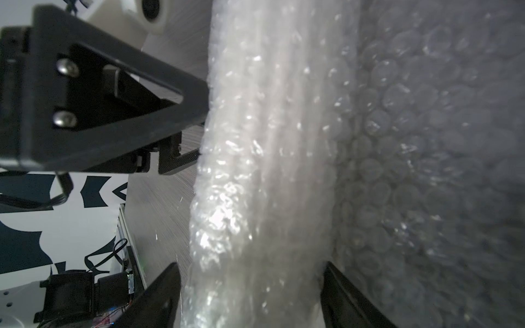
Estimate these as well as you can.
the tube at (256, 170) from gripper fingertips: 5.4 centimetres.
